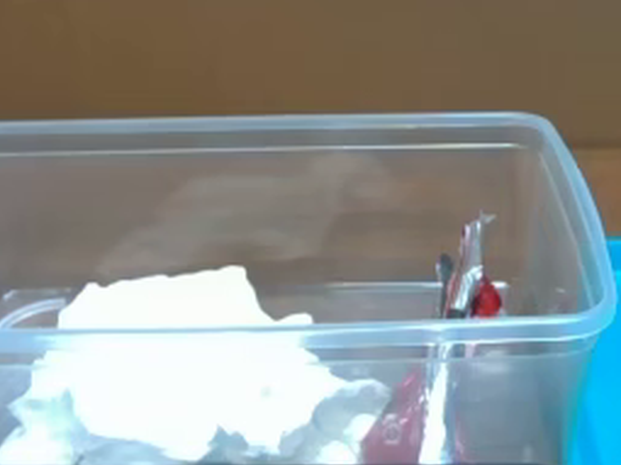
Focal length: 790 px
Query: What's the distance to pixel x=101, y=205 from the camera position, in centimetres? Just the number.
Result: 44.4
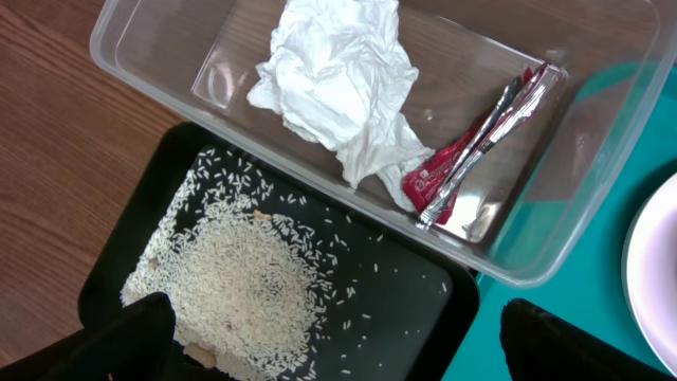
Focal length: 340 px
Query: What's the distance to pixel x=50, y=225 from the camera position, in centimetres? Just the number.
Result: 32.9
